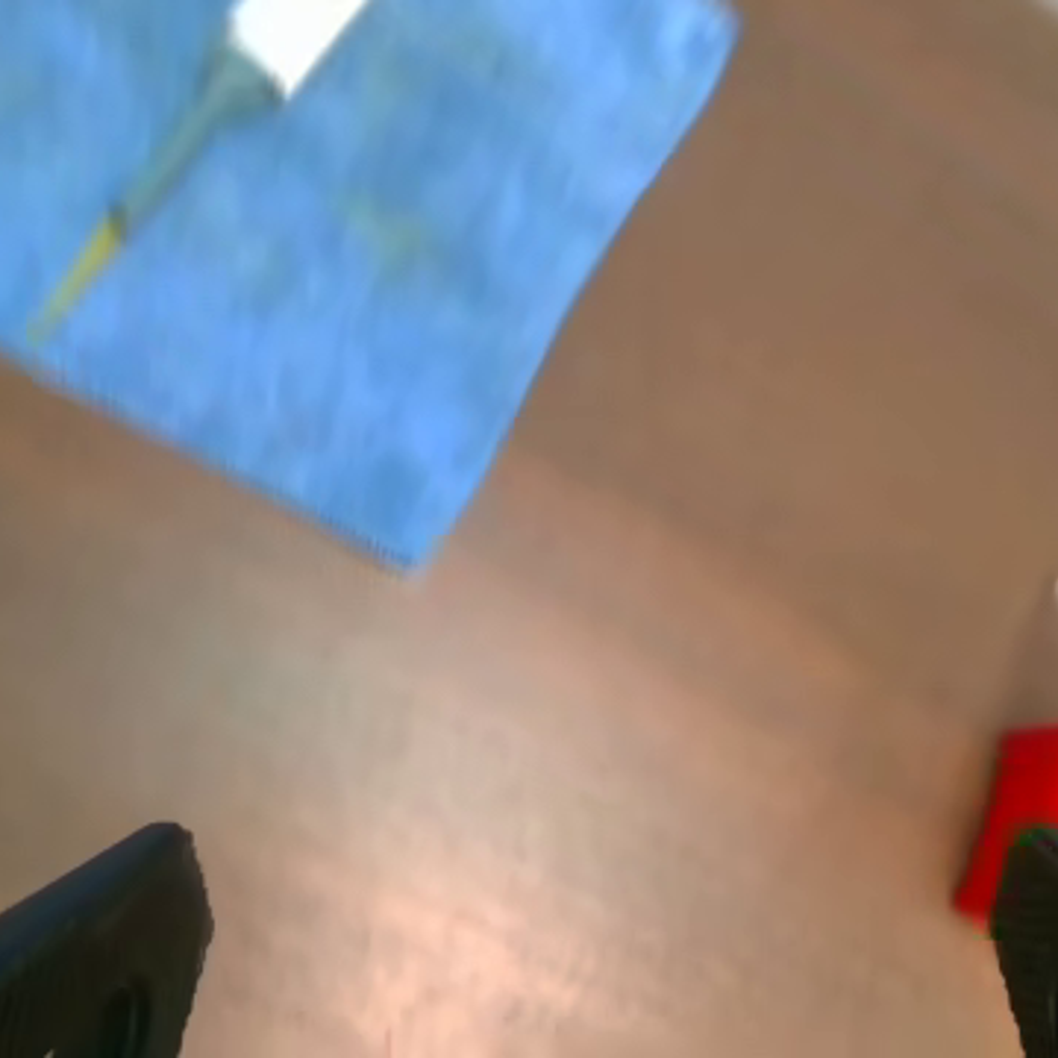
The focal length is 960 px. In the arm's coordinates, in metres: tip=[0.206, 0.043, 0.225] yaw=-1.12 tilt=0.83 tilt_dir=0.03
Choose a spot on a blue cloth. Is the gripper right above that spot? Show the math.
Blue cloth: pixel (312, 327)
Spot straight below the gripper: (319, 818)
Gap right in the picture ~ -0.020 m
Gap up in the picture ~ 0.168 m
Picture right, in the arm's axes = (cos(yaw), sin(yaw)) = (cos(-1.12), sin(-1.12)) = (0.436, -0.900)
Picture up, in the arm's axes = (-sin(yaw), cos(yaw)) = (0.900, 0.436)
Move = gap right * picture right + gap up * picture up = -0.020 * (0.436, -0.900) + 0.168 * (0.900, 0.436) = (0.142, 0.091) m
New position = tip + move = (0.206, 0.043) + (0.142, 0.091) = (0.348, 0.134) m
Distance to move = sqrt(0.142**2 + 0.091**2) = 0.169 m
Lined up (within 0.02 m)? 0.169 >= 0.02, so no
